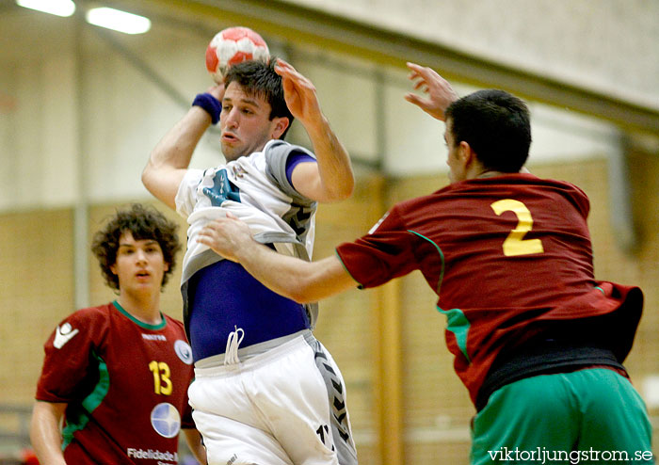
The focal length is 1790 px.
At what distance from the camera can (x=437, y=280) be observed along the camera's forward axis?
17.6 ft

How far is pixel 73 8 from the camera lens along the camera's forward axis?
1638 cm

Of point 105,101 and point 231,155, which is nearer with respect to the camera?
point 231,155

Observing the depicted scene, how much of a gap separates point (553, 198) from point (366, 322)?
17010 mm

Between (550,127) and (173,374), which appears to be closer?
(173,374)

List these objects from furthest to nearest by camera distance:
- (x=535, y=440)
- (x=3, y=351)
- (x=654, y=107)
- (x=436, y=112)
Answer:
(x=654, y=107)
(x=3, y=351)
(x=436, y=112)
(x=535, y=440)

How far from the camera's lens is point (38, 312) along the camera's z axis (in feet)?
54.8

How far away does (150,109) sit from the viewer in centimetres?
1760

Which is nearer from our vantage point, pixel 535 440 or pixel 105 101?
pixel 535 440

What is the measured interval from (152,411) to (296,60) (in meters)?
11.7

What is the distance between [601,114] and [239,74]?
1449 cm

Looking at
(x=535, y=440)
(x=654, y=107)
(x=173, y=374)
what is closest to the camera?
(x=535, y=440)

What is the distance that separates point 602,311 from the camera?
5163 mm

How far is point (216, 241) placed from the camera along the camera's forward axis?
5835mm

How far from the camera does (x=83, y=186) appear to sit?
17.0m

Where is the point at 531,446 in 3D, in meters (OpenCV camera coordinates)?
(0.55, 0.59, 4.92)

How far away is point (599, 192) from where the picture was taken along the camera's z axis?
22.7m

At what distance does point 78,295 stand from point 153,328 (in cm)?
847

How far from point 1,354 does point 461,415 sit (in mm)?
7280

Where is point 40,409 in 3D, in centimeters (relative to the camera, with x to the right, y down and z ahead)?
(-123, 76, 764)

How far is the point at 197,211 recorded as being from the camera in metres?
6.41

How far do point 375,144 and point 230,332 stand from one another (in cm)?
1634

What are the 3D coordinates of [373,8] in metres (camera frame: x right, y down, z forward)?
(0.38, -1.96, 15.71)
